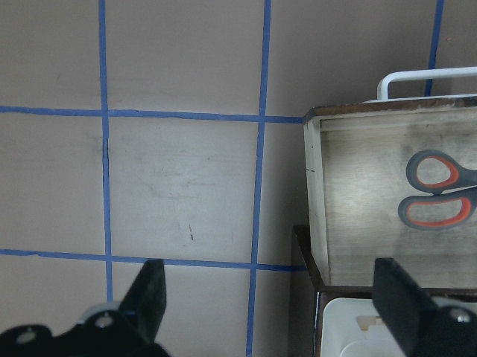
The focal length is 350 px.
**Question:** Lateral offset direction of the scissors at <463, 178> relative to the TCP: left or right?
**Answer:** Right.

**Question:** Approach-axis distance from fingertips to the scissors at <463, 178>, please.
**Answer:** 10.3in.

